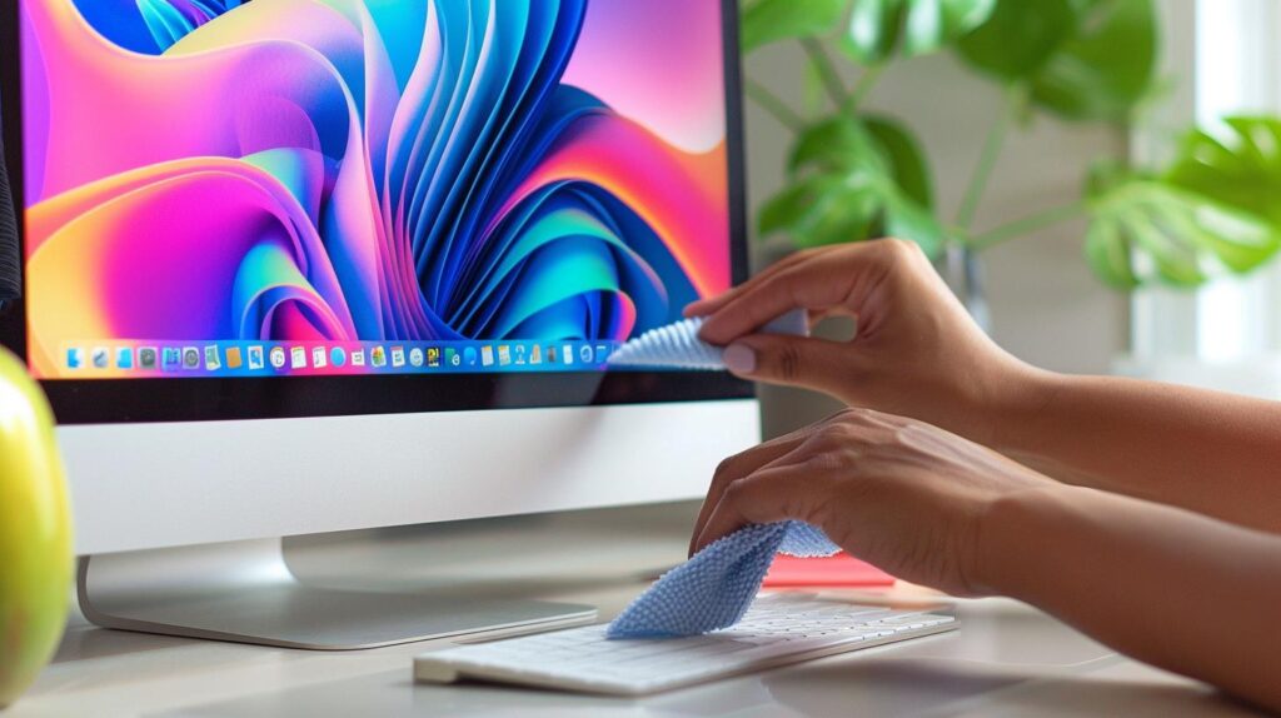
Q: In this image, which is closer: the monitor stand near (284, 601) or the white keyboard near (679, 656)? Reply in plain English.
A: Between the monitor stand near (284, 601) and the white keyboard near (679, 656), the one closer to the camera is the white keyboard.
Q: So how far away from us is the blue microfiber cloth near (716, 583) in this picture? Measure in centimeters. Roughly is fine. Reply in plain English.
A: From the viewpoint of this photo, the blue microfiber cloth near (716, 583) is 95 cm away.
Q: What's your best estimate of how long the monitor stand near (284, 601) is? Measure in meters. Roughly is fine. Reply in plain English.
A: Physically, the monitor stand near (284, 601) is about 0.28 m in length.
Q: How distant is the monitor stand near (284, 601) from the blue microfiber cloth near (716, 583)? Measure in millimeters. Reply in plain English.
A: The straight-line distance between the blue microfiber cloth near (716, 583) and the monitor stand near (284, 601) is 304 mm.
